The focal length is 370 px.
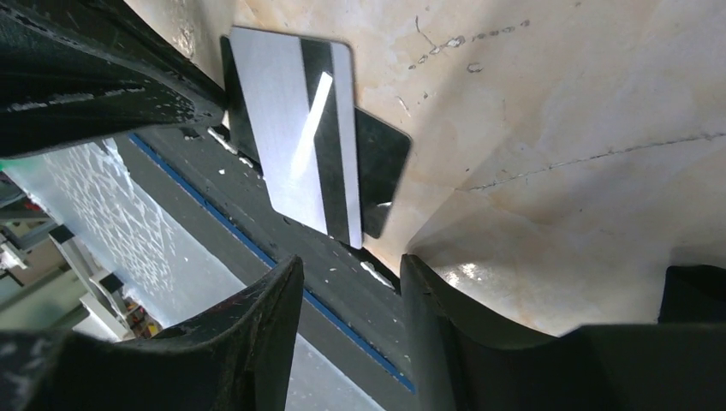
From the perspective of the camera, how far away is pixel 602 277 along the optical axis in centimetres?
10.4

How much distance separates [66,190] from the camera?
44.2cm

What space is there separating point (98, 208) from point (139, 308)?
36.8cm

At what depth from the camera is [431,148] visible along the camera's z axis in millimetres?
113

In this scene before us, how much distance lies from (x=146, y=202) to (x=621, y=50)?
30.5cm

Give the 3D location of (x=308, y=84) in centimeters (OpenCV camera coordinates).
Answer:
(-1.9, -4.2, 12.6)

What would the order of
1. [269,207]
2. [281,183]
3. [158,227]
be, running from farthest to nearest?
[158,227] > [269,207] > [281,183]

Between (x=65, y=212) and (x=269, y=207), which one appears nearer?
(x=269, y=207)

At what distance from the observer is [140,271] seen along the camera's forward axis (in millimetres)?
453

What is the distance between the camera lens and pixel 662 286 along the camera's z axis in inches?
3.76

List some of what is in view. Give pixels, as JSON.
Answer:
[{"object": "black band", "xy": [335, 163]}, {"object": "black rail", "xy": [283, 248]}]

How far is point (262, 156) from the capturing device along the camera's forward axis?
165mm

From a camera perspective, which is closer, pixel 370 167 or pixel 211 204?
pixel 370 167

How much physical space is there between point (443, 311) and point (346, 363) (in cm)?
17.1

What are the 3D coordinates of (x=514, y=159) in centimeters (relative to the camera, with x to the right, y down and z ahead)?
(4.1, -1.3, 9.9)

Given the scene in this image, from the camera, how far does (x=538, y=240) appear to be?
110 mm

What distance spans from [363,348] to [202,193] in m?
0.134

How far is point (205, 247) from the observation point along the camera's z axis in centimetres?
26.3
